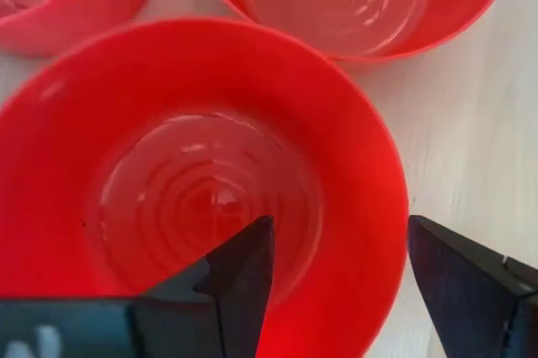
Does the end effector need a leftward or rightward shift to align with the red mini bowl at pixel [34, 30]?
left
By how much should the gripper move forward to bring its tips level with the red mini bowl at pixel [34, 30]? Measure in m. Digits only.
0.049
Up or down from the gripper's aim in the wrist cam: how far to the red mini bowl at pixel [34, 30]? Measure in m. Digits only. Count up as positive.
+0.067
